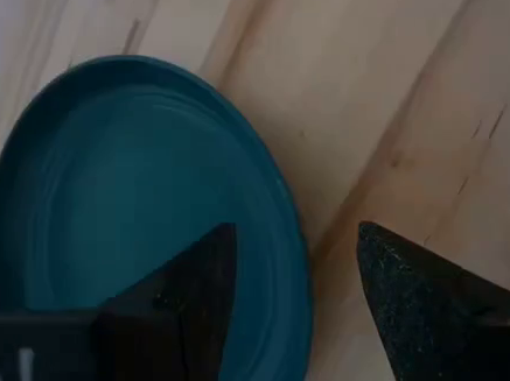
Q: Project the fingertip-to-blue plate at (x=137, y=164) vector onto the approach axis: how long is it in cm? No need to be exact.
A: Roughly 9 cm ahead of the tips.
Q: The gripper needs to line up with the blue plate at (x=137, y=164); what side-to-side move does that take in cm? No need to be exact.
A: Roughly 8 cm left.
